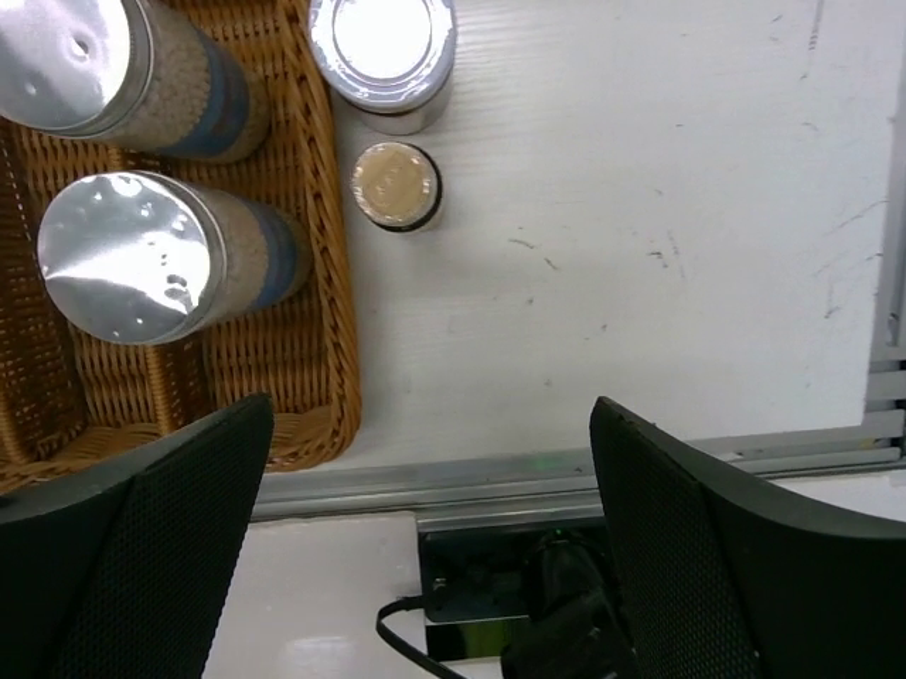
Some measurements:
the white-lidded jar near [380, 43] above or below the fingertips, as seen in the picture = above
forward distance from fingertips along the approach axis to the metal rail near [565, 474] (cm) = 9.5
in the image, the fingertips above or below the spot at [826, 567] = above
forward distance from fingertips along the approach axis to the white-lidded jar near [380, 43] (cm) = 16.0
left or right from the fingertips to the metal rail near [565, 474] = right
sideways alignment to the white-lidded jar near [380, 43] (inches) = left by 1.0
